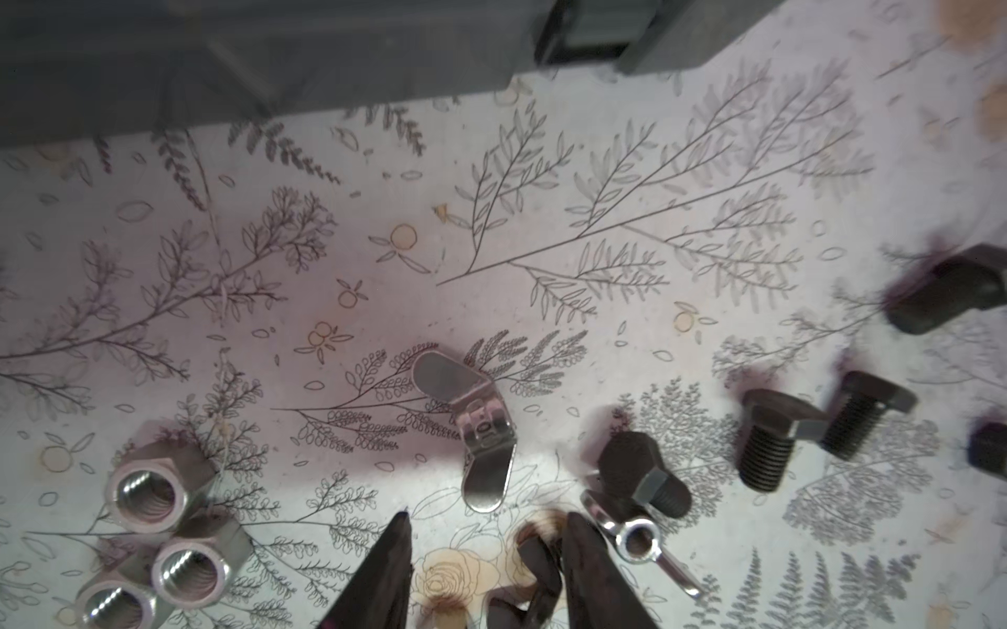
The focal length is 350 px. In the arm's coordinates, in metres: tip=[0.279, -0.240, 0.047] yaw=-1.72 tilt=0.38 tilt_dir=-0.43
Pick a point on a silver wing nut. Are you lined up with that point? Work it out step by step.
Silver wing nut: pixel (479, 430)
Going straight down, the gripper lands at: (477, 482)
Offset right in the picture ~ 0.000 m
Offset up in the picture ~ 0.018 m
Picture right, in the arm's axes = (cos(yaw), sin(yaw)) = (cos(-1.72), sin(-1.72)) = (-0.149, -0.989)
Picture up, in the arm's axes = (-sin(yaw), cos(yaw)) = (0.989, -0.149)
Move = offset right * picture right + offset up * picture up = 0.000 * (-0.149, -0.989) + 0.018 * (0.989, -0.149) = (0.018, -0.003) m
New position = tip + move = (0.279, -0.240) + (0.018, -0.003) = (0.297, -0.243) m
Length of the move = sqrt(0.018**2 + (-0.003)**2) = 0.018 m
Lined up (within 0.02 m)? 0.018 < 0.02, so yes
